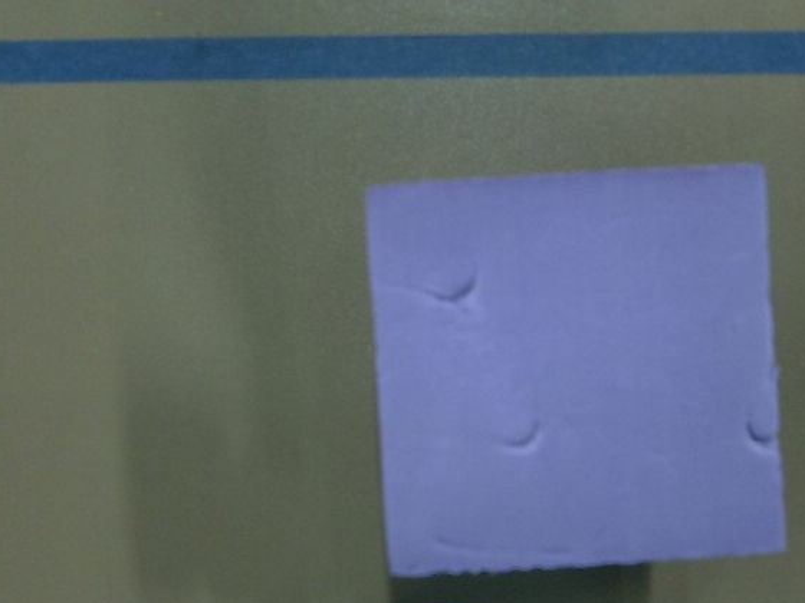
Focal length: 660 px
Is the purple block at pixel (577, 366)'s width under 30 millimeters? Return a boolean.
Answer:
false
